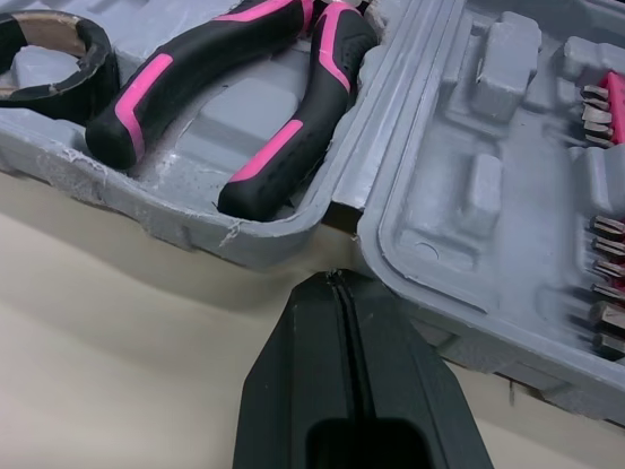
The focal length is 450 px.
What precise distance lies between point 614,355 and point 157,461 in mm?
101

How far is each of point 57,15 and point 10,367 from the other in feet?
0.33

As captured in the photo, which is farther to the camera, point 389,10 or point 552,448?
point 389,10

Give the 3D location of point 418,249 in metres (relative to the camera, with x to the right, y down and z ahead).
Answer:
(0.027, 0.004, 0.114)

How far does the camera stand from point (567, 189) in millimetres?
138

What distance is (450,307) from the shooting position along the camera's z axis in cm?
9.0

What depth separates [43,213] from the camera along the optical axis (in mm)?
113

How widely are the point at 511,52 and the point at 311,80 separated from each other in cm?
8.2

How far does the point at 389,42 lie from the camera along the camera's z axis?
156 mm

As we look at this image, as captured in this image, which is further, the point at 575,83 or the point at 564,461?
the point at 575,83

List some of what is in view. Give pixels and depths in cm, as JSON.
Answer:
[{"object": "hinge", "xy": [336, 287], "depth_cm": 8.8}]

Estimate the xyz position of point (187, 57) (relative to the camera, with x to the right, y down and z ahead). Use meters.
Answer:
(-0.035, -0.049, 0.123)

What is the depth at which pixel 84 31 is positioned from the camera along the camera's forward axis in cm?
12.8

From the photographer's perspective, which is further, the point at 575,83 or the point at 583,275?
the point at 575,83

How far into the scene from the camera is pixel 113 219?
4.50 inches

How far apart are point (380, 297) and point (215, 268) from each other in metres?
0.05

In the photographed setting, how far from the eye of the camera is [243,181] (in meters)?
0.10

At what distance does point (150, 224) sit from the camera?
0.338 ft
